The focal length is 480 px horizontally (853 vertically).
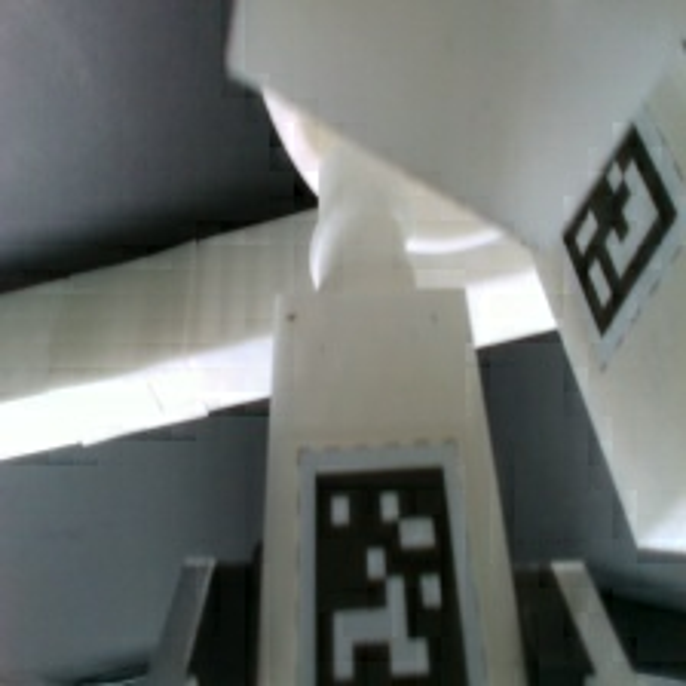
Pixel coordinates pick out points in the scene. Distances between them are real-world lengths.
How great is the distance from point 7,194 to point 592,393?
0.18 m

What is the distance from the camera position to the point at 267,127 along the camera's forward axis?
0.16 meters

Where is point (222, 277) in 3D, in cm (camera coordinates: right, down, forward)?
(-4.5, -1.2, 17.1)

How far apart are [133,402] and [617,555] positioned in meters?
0.32

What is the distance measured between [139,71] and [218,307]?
48 millimetres

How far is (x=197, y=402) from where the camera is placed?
0.17 meters

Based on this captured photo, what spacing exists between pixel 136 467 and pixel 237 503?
0.182 feet

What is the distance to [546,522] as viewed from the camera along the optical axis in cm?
31.2

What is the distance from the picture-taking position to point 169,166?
0.543ft

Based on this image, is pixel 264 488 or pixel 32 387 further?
pixel 264 488

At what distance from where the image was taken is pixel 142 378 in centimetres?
16.6

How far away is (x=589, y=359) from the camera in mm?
90

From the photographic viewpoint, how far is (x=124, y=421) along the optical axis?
17.7 centimetres

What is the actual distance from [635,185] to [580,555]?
0.982ft

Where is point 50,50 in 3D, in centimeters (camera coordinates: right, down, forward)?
(-8.8, -4.8, 14.3)

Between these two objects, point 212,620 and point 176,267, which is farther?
point 176,267

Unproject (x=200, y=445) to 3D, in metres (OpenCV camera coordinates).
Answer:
(-0.076, 0.031, 0.249)

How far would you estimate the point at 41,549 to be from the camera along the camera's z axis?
29.5 centimetres

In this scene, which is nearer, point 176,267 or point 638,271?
point 638,271

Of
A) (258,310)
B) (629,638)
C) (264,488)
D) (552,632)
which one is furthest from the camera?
(629,638)

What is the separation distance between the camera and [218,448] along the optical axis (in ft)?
0.82

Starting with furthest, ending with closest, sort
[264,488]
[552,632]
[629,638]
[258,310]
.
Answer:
[629,638], [264,488], [258,310], [552,632]

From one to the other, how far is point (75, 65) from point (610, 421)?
0.15 m
